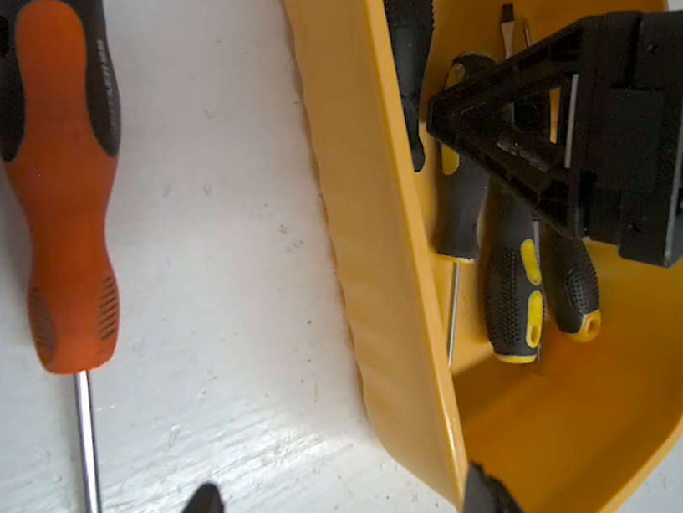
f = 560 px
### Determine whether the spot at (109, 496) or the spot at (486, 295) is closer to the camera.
The spot at (109, 496) is nearer the lens.

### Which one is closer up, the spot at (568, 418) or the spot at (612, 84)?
The spot at (612, 84) is the nearer one.

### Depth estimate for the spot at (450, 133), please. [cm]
Estimated at 20.5 centimeters.

